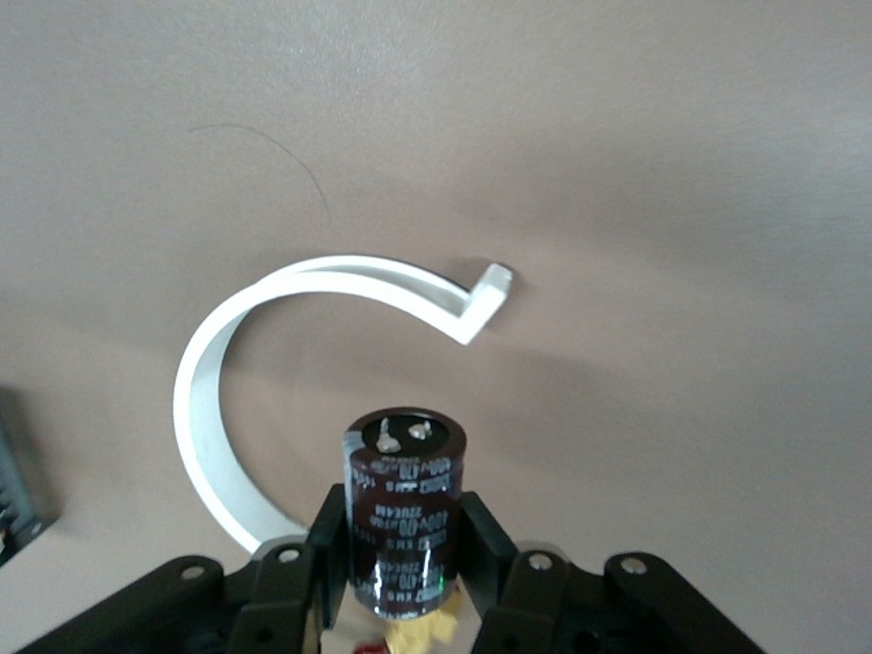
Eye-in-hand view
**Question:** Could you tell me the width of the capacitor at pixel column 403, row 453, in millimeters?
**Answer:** 27 millimeters

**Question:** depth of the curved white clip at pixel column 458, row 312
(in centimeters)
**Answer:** 19.2 centimeters

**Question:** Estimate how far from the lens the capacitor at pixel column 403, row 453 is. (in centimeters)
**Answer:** 12.3 centimeters

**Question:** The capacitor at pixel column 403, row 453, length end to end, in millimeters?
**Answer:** 52 millimeters

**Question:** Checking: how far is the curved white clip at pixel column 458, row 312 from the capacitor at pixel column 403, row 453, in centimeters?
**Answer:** 7.9 centimeters

